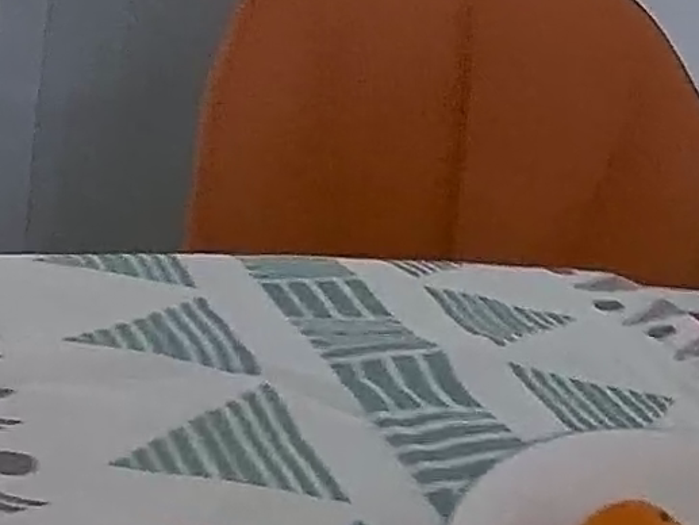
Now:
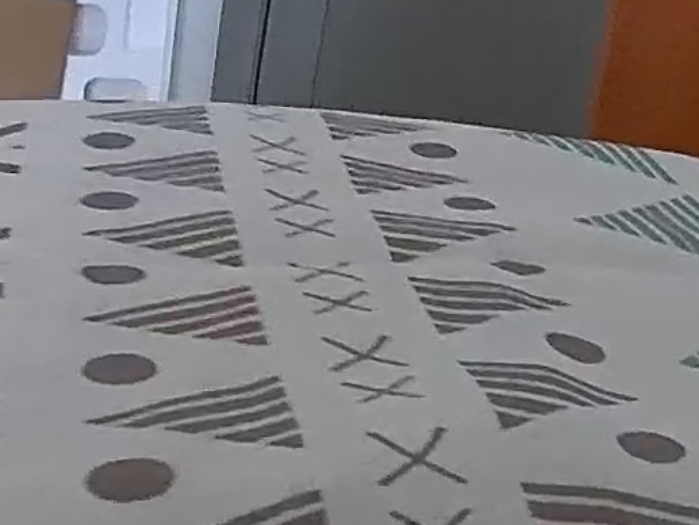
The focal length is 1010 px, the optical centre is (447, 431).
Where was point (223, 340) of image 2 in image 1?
out of view
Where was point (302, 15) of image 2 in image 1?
[14, 125]
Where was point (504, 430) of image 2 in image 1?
out of view
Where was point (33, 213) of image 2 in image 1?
out of view
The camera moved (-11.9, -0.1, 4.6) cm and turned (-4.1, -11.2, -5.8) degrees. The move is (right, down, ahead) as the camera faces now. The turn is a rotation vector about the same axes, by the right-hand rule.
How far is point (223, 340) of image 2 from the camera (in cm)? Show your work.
In image 1: out of view, so can't triangulate
Depth by eye: about 26.1 cm
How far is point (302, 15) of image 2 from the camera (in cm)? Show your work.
In image 1: (14, 125)
Lens distortion: too large to triangulate
Depth by eye: about 150.5 cm
